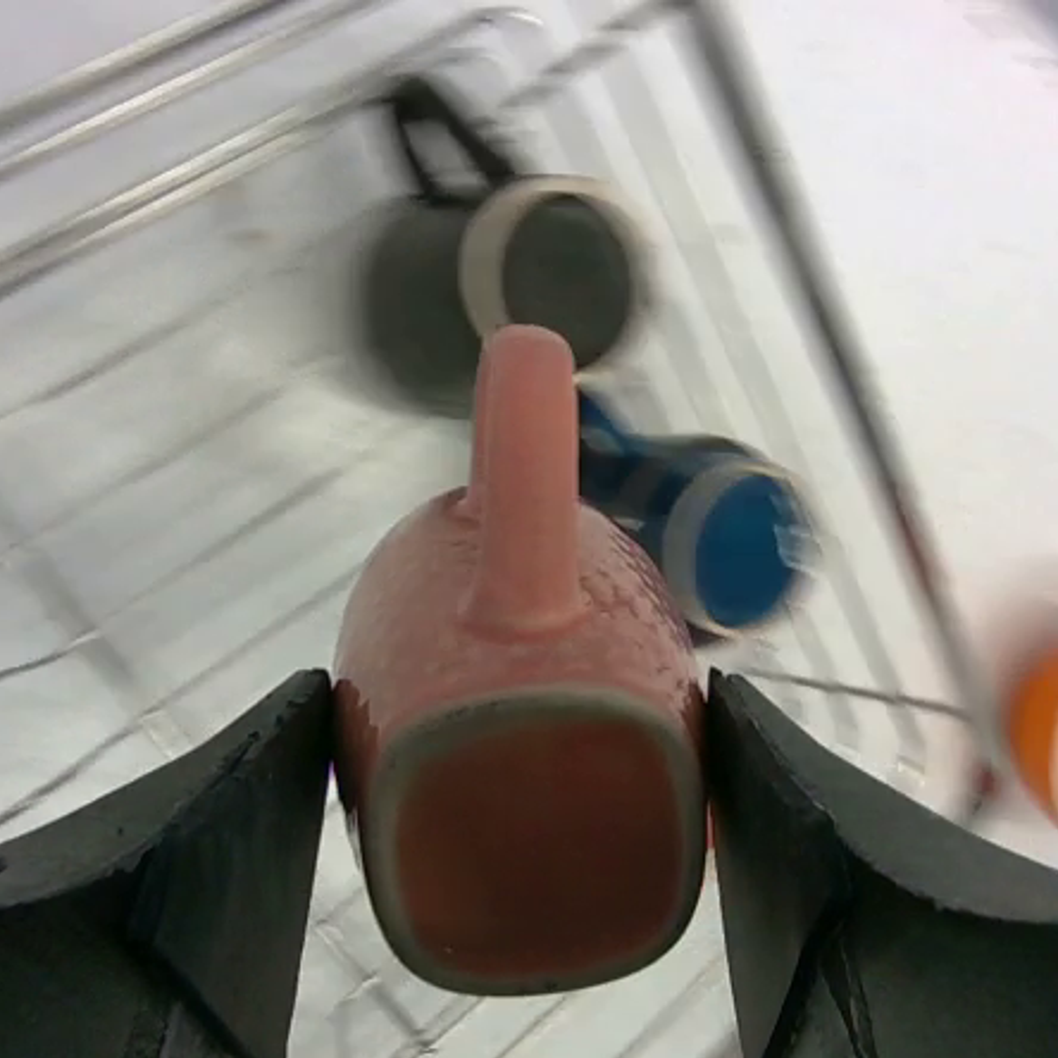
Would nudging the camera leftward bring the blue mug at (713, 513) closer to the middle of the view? No.
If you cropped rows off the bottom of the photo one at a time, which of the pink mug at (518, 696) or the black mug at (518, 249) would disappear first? The pink mug.
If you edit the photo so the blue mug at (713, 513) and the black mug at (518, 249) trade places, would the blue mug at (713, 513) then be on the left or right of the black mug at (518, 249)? Left.
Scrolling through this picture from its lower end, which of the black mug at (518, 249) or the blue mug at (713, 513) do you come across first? The blue mug.
